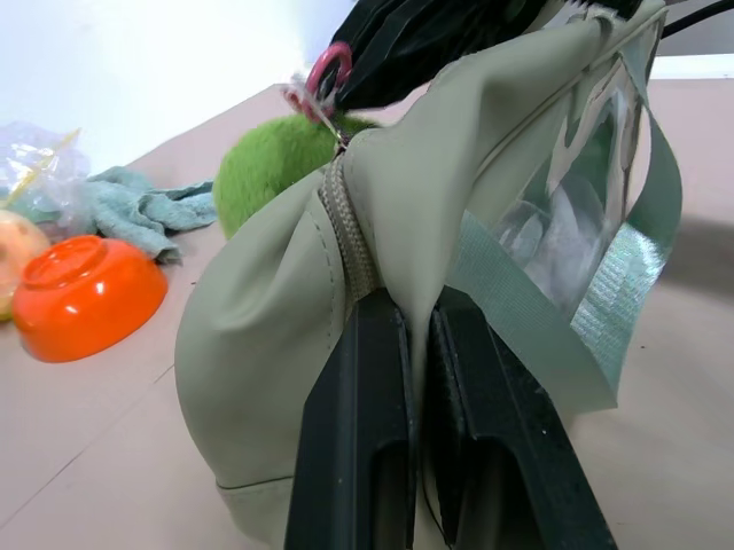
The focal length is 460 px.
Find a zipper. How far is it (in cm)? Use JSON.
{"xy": [360, 274], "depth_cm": 9.5}
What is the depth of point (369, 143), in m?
0.096
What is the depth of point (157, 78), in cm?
63.0
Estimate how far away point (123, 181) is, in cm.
45.9
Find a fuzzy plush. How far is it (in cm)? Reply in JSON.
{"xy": [287, 148], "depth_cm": 13.5}
